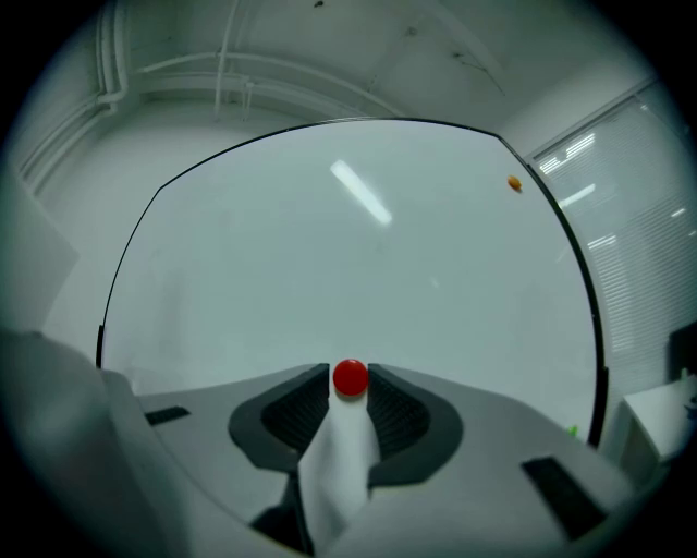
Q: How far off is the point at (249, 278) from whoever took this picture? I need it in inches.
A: about 7 inches
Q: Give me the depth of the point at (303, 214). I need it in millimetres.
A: about 193 millimetres
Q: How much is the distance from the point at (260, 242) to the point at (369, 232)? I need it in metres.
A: about 0.13 metres
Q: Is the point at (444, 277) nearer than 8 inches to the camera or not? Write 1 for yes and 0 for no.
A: 1
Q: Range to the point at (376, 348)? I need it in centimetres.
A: about 13 centimetres
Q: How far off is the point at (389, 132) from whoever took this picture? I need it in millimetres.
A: about 263 millimetres
